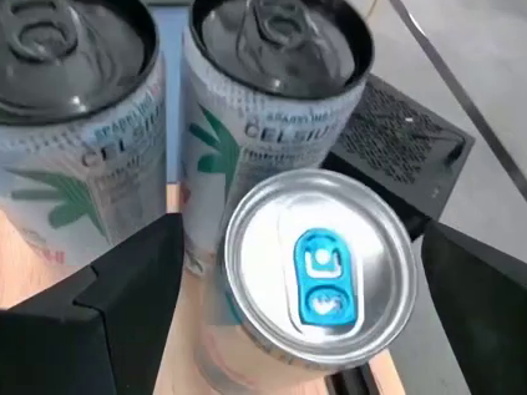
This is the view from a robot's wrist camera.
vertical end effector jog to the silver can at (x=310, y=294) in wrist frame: down 0.5 cm
